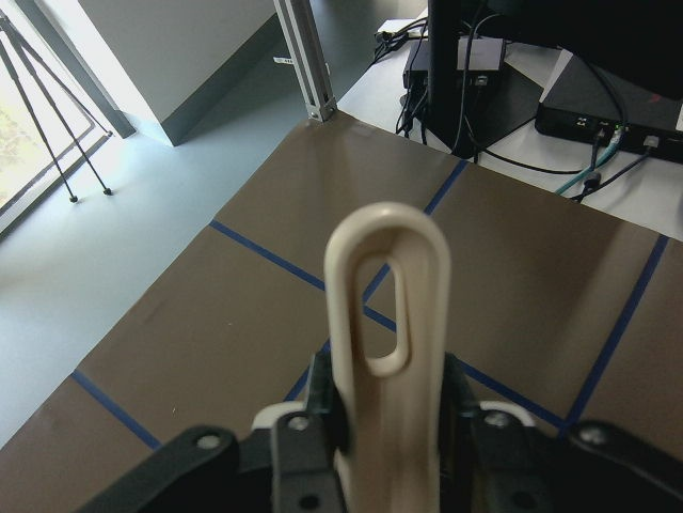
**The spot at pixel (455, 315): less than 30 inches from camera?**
yes

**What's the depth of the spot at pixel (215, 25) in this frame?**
70.6 inches

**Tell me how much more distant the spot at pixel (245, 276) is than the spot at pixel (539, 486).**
20.4 inches

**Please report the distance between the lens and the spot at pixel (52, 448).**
20.9 inches

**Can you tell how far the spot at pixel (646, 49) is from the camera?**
19.1 inches

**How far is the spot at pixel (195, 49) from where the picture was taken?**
69.9 inches

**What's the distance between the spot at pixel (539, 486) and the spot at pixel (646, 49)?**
21.1 inches

